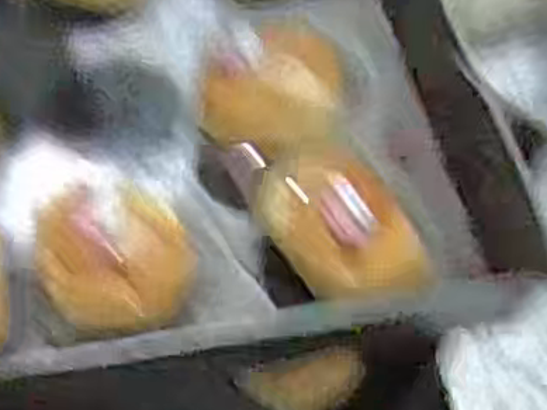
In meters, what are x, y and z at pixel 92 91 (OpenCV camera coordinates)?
(-0.126, -0.079, 0.658)

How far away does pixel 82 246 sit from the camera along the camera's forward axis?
21.17 inches

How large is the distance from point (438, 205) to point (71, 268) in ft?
0.821

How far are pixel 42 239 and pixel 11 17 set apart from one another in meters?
0.188

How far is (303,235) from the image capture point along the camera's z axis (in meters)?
0.559

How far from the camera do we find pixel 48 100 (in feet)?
2.109

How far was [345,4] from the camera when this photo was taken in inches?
28.33

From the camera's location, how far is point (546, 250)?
1286 millimetres

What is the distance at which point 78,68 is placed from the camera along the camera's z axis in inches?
26.05

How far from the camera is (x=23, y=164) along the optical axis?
0.613 metres

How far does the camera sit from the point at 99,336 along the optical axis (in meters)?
0.517

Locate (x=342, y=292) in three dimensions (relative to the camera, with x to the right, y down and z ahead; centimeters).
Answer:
(3.8, 5.0, 54.7)

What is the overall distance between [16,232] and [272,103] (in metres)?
0.179

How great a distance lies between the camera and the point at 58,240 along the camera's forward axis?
54.5 centimetres

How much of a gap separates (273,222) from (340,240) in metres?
0.041

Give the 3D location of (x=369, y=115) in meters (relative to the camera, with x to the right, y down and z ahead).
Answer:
(0.064, -0.060, 0.691)
